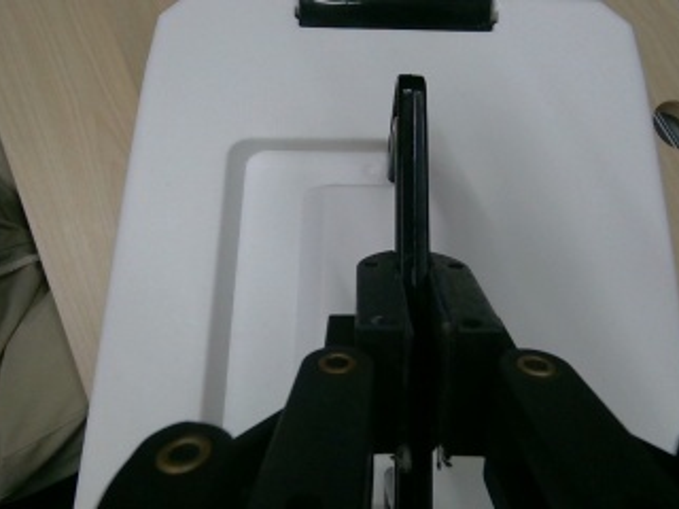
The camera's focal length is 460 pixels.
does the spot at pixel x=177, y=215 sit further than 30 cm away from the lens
No.
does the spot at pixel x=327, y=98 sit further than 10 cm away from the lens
Yes.
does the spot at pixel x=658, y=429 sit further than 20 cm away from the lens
No.
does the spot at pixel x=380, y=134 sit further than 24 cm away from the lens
No.
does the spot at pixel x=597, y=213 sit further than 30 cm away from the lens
No.
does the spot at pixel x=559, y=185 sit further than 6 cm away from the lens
Yes.
